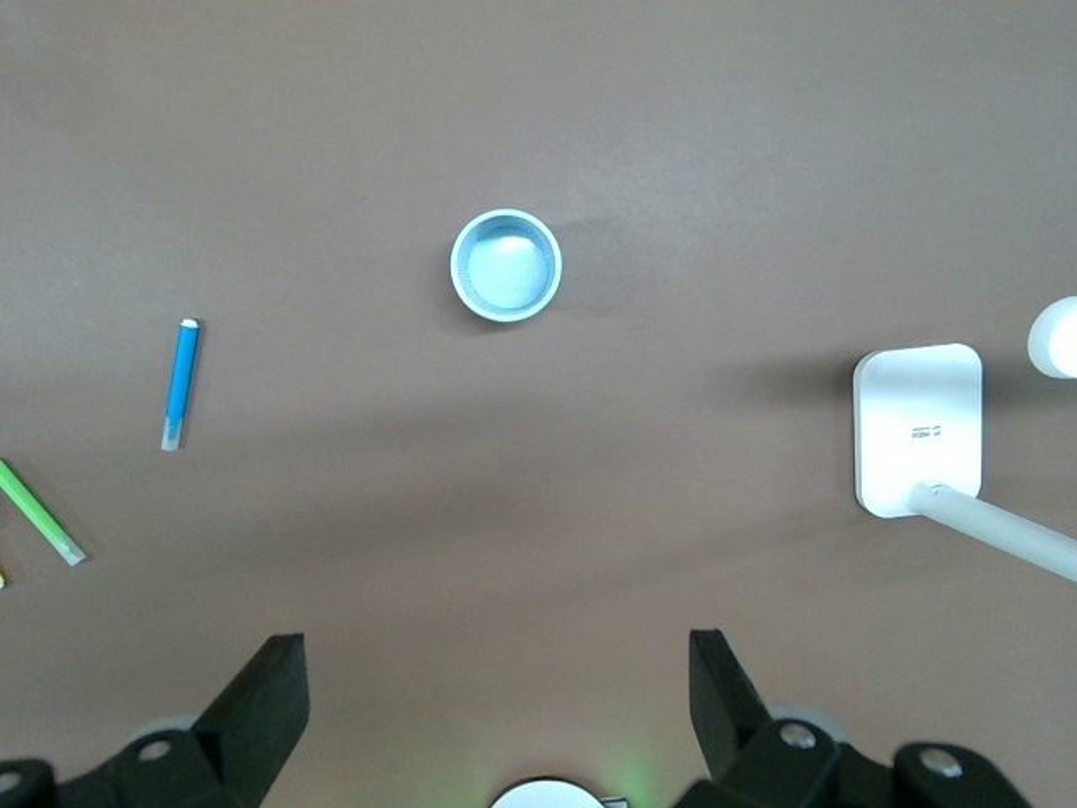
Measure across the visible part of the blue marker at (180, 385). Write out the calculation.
Physical size ≈ 13.4 cm
Endpoints: (170, 449), (191, 319)
Size in the image = √((191 − 170)² + (449 − 319)²) = 132 px
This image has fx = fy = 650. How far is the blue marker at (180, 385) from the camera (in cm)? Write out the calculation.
Distance from the camera = focal length × physical size ÷ size in the image = 650 × 13.4 ÷ 132 = 66.0 cm
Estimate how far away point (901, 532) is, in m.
0.665
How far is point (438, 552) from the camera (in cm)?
67.3
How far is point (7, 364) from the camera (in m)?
0.643
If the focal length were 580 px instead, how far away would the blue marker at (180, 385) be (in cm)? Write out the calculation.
Distance from the camera = focal length × physical size ÷ size in the image = 580 × 13.4 ÷ 132 = 58.9 cm
